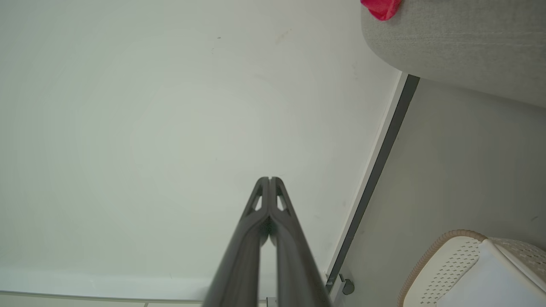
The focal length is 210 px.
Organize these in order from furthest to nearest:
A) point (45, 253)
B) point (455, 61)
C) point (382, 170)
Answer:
1. point (45, 253)
2. point (382, 170)
3. point (455, 61)

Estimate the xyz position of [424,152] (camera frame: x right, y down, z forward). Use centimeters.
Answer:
(44.4, -5.0, 59.1)

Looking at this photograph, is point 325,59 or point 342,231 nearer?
point 325,59

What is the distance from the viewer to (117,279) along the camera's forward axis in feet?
3.304

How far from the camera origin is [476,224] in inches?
17.12

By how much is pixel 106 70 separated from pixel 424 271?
914 mm

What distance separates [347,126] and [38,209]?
1208 millimetres

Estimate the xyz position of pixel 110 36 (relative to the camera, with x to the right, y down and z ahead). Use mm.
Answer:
(-411, -342, 511)

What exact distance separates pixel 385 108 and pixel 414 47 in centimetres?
46.4

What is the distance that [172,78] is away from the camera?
1.877ft

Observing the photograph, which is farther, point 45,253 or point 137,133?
point 45,253

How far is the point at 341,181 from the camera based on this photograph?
0.790 meters

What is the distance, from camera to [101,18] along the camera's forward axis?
1.610 feet

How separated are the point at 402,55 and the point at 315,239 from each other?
0.821m

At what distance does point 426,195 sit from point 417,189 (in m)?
0.036

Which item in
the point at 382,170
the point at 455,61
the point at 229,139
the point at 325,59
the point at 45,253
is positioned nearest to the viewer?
the point at 455,61

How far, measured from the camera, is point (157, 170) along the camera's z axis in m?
0.718

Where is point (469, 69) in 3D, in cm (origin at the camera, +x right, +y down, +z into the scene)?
(19.4, -9.8, 19.2)

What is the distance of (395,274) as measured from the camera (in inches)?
26.46

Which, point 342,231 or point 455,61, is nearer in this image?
point 455,61

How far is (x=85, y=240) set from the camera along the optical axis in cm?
86.2

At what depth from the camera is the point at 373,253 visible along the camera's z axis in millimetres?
799

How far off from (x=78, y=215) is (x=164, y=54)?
0.732 m
